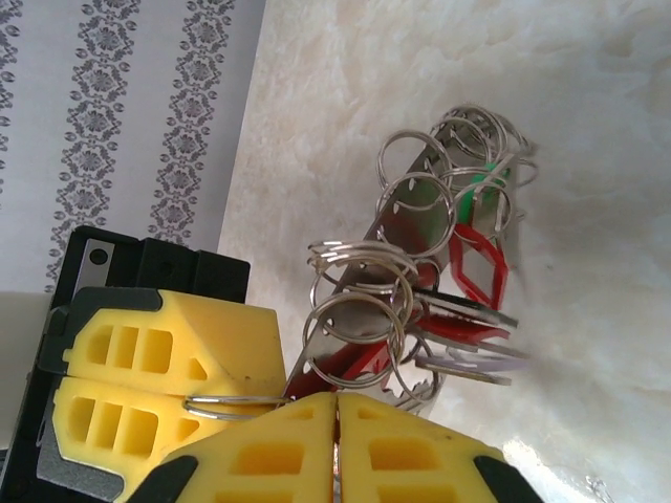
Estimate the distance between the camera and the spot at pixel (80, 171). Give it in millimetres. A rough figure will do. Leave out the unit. 622
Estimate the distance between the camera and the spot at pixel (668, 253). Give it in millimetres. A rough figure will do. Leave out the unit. 153
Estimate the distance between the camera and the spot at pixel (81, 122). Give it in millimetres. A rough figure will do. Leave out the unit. 608
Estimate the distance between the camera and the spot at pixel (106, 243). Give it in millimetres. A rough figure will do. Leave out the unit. 154
